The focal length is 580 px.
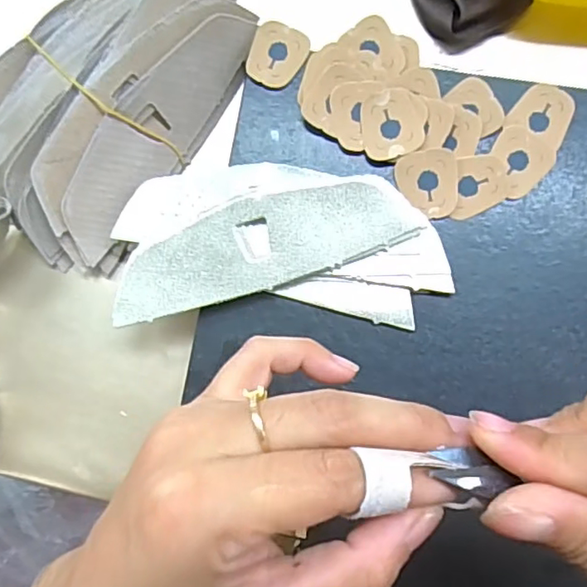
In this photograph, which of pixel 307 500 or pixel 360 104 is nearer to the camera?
pixel 307 500

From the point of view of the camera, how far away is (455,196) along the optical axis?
32.5 cm

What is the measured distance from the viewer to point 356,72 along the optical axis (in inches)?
12.99

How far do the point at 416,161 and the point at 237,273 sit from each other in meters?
0.119

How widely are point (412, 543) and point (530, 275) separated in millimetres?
205

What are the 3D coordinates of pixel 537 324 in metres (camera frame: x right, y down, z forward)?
(0.135, 0.017, 0.319)

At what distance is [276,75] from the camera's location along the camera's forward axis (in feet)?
1.120

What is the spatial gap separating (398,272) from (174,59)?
17.3 centimetres

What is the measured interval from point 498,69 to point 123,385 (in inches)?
12.00

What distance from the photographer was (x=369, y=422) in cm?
16.2

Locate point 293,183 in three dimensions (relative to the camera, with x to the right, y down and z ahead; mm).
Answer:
(0, -62, 324)

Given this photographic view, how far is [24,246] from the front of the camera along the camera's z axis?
36.4 centimetres

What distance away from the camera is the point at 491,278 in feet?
1.058

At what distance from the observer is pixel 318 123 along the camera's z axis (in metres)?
0.331

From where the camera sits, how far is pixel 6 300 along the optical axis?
1.189ft

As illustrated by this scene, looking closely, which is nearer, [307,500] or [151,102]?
[307,500]

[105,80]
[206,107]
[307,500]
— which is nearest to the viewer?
[307,500]

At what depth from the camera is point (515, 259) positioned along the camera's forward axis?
0.323 metres

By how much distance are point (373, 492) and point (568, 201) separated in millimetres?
244

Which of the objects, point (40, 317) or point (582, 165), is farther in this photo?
point (40, 317)

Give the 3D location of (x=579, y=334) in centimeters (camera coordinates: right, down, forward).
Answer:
(15.8, 2.3, 31.6)

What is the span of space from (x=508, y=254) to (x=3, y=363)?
0.311 metres

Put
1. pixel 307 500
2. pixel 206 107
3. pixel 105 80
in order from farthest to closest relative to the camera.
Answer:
pixel 206 107 > pixel 105 80 > pixel 307 500
